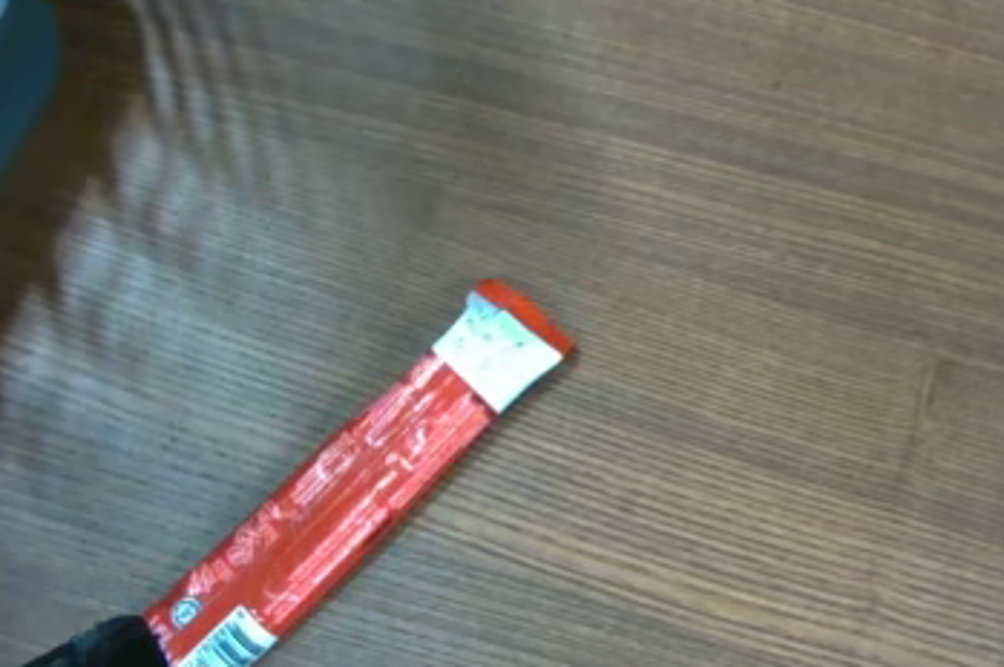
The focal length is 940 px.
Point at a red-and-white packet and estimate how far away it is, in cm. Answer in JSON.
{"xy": [266, 579], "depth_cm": 24.6}
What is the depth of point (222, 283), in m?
0.28
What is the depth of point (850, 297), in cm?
29.4
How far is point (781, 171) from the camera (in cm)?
30.4
